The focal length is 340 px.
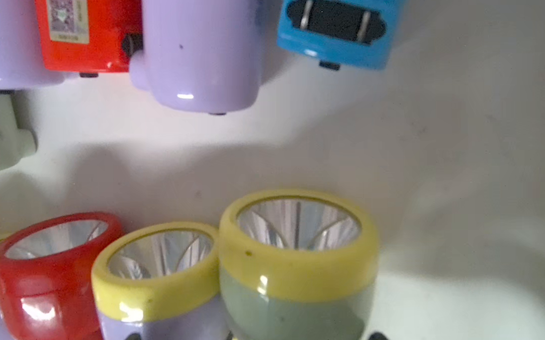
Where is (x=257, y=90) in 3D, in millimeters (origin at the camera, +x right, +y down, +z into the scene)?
(-5, -23, 103)

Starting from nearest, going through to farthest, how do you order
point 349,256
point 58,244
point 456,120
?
point 349,256 < point 456,120 < point 58,244

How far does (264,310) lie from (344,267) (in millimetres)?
23

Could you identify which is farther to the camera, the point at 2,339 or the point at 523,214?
the point at 2,339

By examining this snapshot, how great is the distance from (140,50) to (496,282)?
0.131 metres

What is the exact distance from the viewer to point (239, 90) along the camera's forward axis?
9.6cm

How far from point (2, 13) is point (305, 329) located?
12.9cm

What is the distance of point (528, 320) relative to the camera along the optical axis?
0.110m

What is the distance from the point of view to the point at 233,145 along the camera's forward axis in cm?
12.7

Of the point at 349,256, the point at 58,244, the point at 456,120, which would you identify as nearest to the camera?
the point at 349,256

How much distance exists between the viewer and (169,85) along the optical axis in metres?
0.096

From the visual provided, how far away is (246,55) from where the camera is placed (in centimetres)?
9.3

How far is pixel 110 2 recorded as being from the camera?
9.9 centimetres

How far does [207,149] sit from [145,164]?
30mm

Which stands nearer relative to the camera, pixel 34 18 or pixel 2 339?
pixel 34 18

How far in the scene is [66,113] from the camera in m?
0.144

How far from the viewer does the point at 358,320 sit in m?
0.090

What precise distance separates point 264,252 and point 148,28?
2.65 inches

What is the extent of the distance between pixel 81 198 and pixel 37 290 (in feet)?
0.156

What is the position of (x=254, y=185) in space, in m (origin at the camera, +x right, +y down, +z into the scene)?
(-0.007, 0.005, 0.128)

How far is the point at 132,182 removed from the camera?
0.468 feet

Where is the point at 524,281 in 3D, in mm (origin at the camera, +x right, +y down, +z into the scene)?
(76, 32, 108)

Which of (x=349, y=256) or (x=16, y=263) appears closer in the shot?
(x=349, y=256)
